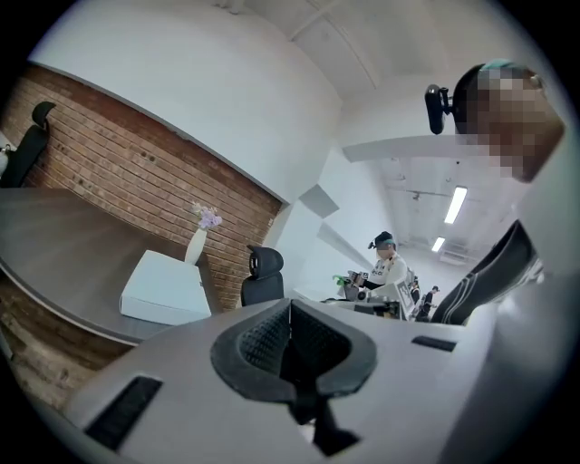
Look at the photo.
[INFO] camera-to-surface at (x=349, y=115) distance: 51.2 in
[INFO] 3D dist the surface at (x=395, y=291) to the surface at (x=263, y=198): 45.0 in
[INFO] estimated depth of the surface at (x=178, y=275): 16.2 in
